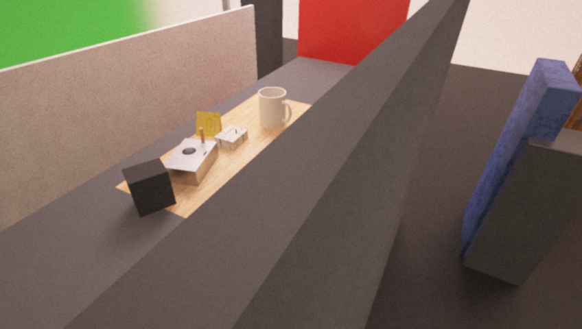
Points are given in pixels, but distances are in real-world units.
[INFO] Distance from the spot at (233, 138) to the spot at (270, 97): 18.0 centimeters
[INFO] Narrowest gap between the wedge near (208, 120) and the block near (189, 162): 9.4 centimeters
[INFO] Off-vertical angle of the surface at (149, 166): 90°
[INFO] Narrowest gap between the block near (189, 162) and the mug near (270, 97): 21.0 centimeters
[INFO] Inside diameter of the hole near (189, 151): 3.8 centimeters
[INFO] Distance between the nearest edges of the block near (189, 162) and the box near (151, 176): 2.5 centimeters
